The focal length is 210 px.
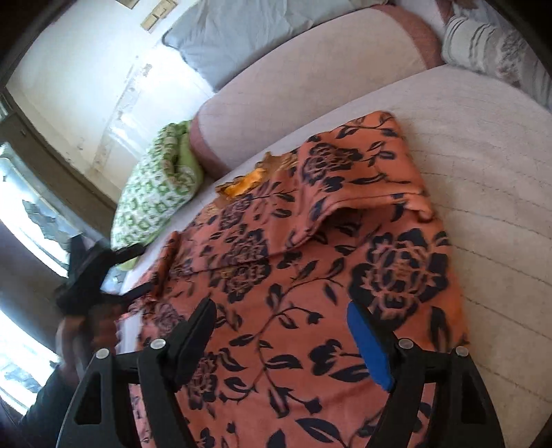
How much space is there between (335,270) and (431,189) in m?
0.115

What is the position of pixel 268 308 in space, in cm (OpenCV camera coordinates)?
(-1.0, 6.0, 19.1)

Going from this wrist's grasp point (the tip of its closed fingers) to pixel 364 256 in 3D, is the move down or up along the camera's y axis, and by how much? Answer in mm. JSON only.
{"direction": "up", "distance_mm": 26}

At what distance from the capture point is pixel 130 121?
74.2 centimetres

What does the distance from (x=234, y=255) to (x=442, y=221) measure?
8.82 inches

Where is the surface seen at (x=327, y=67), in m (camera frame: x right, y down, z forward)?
(0.109, -0.389, 0.349)

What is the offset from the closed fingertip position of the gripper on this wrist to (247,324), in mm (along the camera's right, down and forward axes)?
(-30, 42, 65)

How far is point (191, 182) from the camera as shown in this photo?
1.709 feet

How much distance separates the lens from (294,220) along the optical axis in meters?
0.223

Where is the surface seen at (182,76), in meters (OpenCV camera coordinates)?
(-0.381, -0.660, 0.592)

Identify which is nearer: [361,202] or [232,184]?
[361,202]

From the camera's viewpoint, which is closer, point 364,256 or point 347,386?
point 347,386

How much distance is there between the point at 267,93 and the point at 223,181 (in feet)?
0.847

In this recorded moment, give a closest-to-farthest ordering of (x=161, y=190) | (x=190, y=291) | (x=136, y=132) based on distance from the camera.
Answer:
(x=190, y=291), (x=161, y=190), (x=136, y=132)

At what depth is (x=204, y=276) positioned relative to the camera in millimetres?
289

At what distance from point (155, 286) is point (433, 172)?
17.34 inches

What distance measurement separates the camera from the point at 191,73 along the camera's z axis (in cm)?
58.7

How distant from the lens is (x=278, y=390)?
132 mm

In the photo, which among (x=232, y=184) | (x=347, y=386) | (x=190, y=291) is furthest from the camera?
(x=232, y=184)

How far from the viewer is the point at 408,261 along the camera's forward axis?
0.131 metres

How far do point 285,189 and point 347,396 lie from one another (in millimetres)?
230

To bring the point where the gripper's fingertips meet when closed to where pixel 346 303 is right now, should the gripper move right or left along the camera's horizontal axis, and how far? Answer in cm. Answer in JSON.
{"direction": "right", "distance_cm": 4.8}

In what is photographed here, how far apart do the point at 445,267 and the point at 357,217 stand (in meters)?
0.090

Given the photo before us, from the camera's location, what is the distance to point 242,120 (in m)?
0.473

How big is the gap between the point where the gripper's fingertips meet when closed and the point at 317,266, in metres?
0.065

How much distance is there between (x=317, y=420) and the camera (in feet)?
0.329
